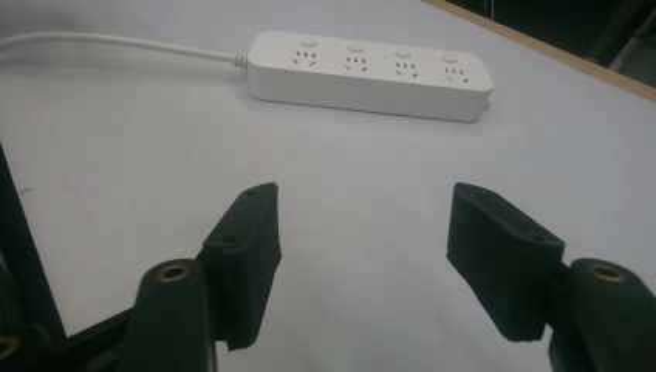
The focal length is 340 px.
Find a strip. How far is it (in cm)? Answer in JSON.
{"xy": [369, 75], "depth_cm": 26.4}
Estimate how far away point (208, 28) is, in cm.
36.4
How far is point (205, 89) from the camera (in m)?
0.28
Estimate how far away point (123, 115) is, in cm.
25.0
